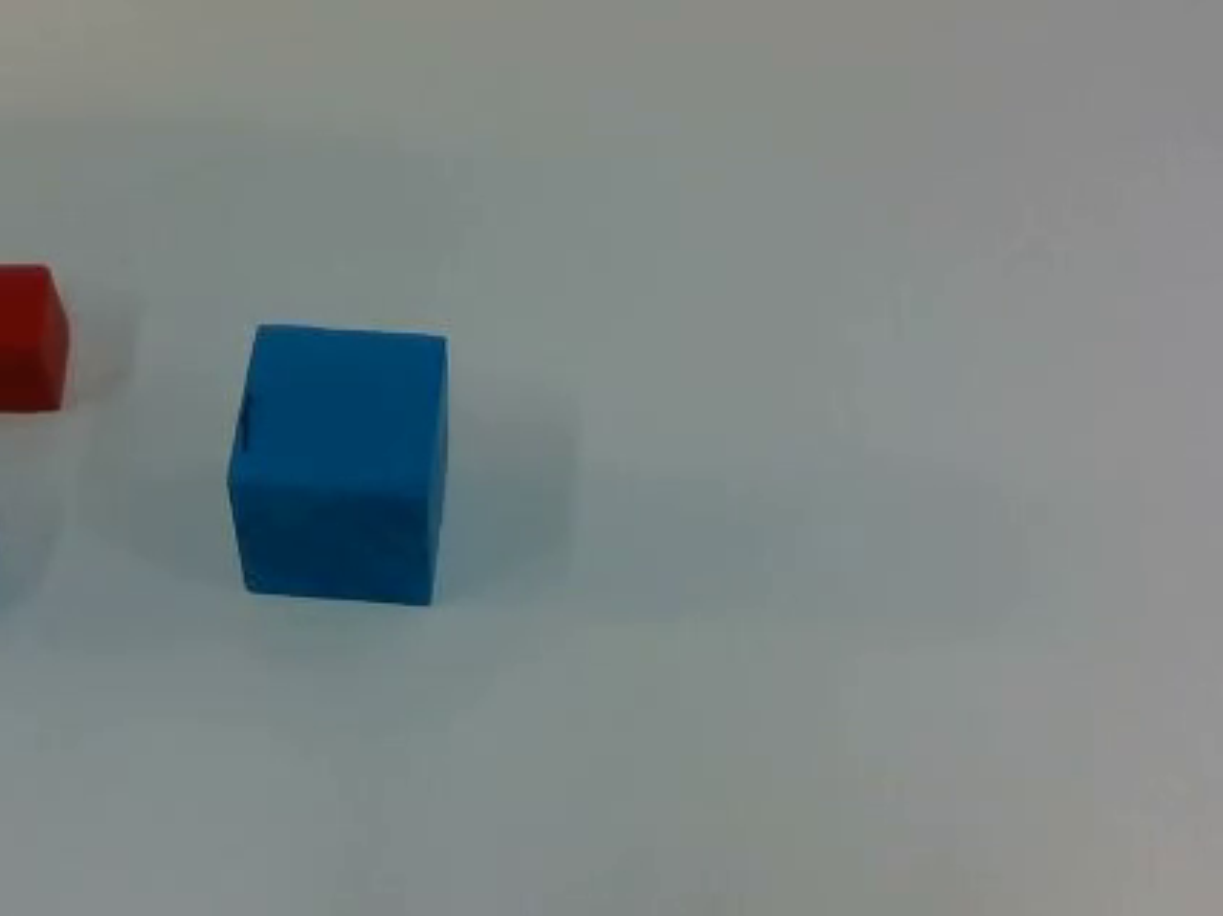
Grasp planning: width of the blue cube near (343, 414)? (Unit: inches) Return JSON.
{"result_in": 2.0}
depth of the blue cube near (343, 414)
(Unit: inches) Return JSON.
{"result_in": 16.7}
